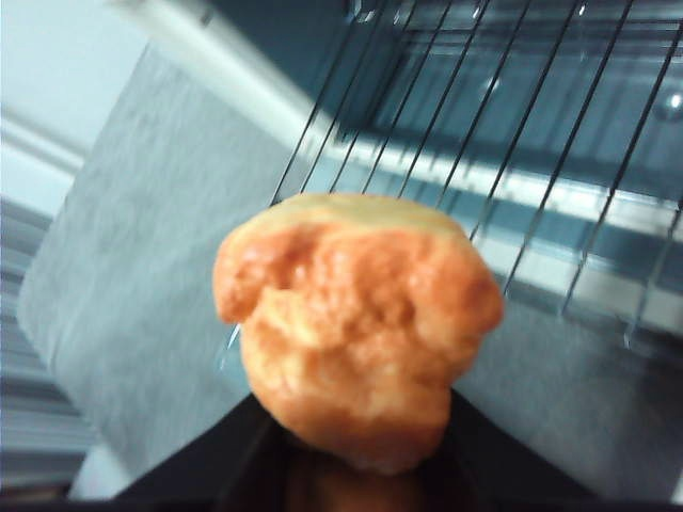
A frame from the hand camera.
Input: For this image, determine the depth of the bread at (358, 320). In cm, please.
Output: roughly 7.2 cm
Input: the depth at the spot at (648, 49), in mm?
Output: roughly 247 mm
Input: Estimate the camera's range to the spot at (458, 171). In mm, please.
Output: roughly 280 mm
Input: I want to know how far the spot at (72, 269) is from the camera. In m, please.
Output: roughly 0.594 m
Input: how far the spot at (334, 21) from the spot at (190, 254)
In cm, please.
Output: roughly 25.9 cm
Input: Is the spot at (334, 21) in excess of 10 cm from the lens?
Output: yes
